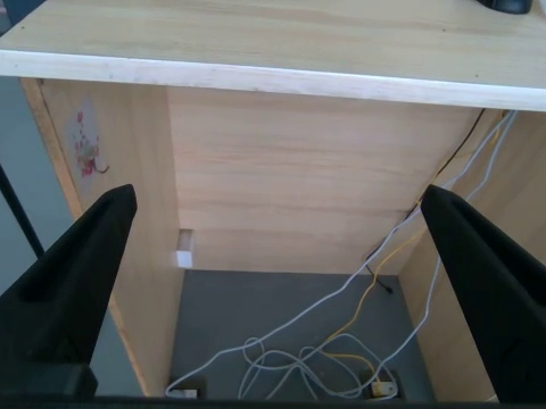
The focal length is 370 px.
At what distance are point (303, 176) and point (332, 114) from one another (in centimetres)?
18.8

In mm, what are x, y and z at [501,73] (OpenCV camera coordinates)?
(167, -96, 282)

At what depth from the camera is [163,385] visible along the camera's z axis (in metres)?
0.890

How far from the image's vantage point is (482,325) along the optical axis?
0.103 metres

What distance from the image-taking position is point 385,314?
118.5cm

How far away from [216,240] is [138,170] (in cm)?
57.5

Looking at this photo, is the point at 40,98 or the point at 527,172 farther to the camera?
the point at 527,172

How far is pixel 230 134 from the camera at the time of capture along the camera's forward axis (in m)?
0.854

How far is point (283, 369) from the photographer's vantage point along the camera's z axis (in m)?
1.043

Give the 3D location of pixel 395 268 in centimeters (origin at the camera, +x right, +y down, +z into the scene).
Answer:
(40.4, 21.7, 125.2)

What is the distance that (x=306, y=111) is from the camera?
827 mm

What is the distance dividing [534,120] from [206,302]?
0.936m

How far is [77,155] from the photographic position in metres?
0.348

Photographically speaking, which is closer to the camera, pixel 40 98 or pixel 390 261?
pixel 40 98

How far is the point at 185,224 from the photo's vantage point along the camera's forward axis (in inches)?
41.85

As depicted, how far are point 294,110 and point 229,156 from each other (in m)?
0.191

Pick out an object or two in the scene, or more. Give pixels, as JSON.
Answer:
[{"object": "loose cables", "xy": [322, 347]}]
